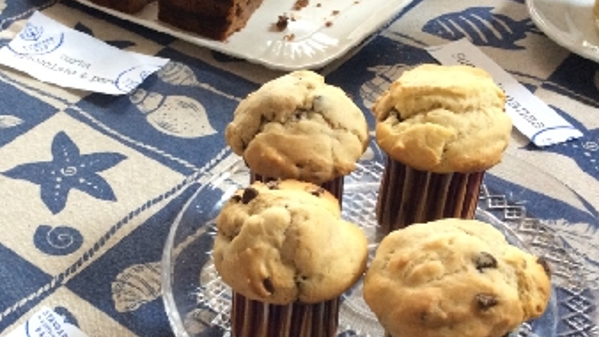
[INFO] more distant of the white paper card @ (75, 59) / the chocolate chip muffin @ (451, 314): The white paper card
[INFO] further back: the spot at (550, 121) or the spot at (427, 321): The spot at (550, 121)
[INFO] nearer item, the spot at (431, 34) vs the spot at (162, 210): The spot at (162, 210)
[INFO] est. distance the chocolate chip muffin @ (451, 314) to the white paper card @ (75, 59): 0.330 m
